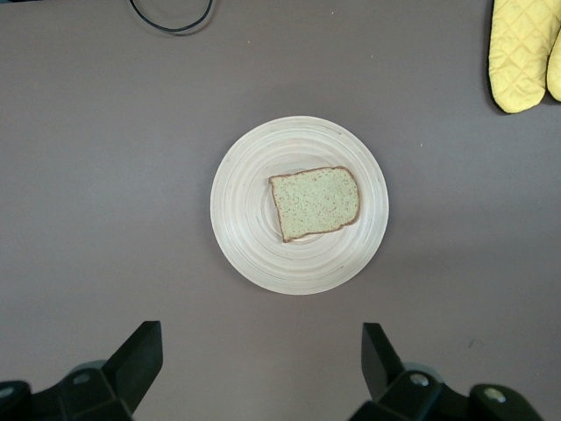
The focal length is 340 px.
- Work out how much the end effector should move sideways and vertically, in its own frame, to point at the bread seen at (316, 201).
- Aligning the claw with the bread seen at (316, 201) in the gripper's own frame takes 6.8 centimetres right and 4.7 centimetres up.
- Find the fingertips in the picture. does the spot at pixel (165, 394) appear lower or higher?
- In the picture, the spot at pixel (165, 394) appears lower than the fingertips.
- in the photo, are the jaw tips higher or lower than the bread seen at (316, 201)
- In the photo, the jaw tips appear lower than the bread seen at (316, 201).
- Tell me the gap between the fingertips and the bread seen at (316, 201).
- Measured from the fingertips, the bread seen at (316, 201) is 44.2 centimetres away.
